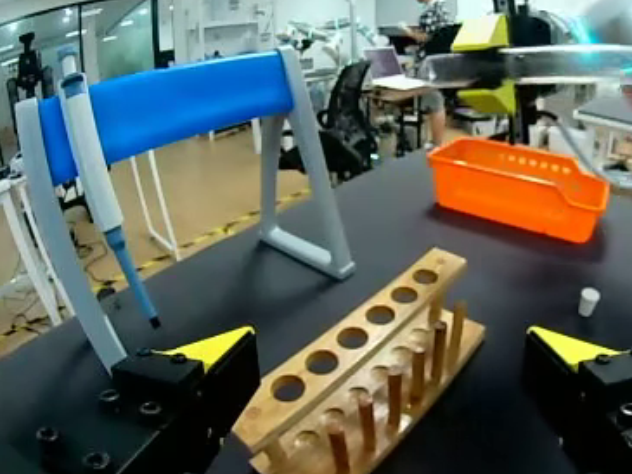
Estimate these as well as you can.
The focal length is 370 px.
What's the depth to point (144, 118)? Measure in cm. ~28.1 cm
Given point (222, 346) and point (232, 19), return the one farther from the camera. Point (232, 19)
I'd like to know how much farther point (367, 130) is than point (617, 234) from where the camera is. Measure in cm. ~149.9 cm
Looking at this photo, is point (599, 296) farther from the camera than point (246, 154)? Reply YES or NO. NO
